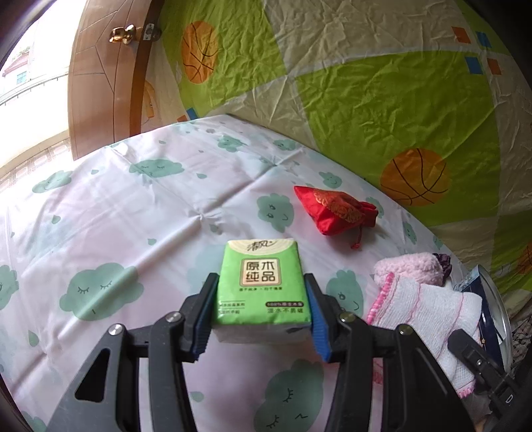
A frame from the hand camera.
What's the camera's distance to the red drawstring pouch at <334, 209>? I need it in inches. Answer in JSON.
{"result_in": 8.3}
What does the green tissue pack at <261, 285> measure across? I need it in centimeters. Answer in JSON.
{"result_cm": 4.7}
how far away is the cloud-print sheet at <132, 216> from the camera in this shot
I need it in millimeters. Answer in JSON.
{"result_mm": 157}
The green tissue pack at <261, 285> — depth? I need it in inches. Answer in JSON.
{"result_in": 4.2}
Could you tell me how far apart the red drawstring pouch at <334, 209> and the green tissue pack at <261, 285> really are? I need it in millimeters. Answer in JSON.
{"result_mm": 140}
